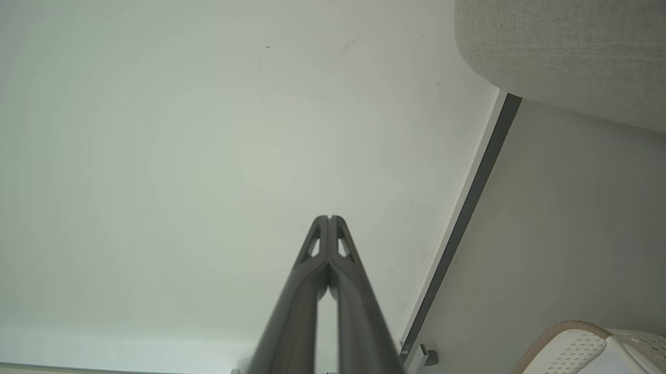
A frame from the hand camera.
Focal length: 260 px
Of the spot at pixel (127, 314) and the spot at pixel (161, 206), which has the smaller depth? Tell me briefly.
The spot at pixel (161, 206).

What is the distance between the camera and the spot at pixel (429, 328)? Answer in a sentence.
It's 93.4 cm away.

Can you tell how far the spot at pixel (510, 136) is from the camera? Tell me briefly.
Close to 62.8 cm.

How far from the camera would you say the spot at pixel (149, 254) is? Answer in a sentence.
I'd estimate 76.3 cm.

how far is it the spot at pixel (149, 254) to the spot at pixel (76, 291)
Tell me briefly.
Best guess: 33.7 cm.

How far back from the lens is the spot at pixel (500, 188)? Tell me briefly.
Somewhere near 65.6 cm.

